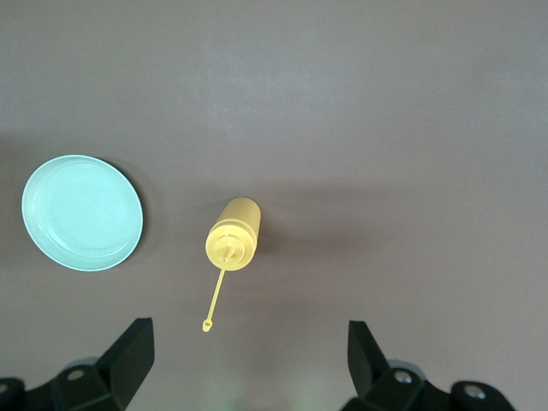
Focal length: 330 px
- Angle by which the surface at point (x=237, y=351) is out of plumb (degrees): 90
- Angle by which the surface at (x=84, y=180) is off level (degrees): 4
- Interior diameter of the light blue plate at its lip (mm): 186
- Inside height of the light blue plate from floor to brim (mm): 18
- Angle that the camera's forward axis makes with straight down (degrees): 13
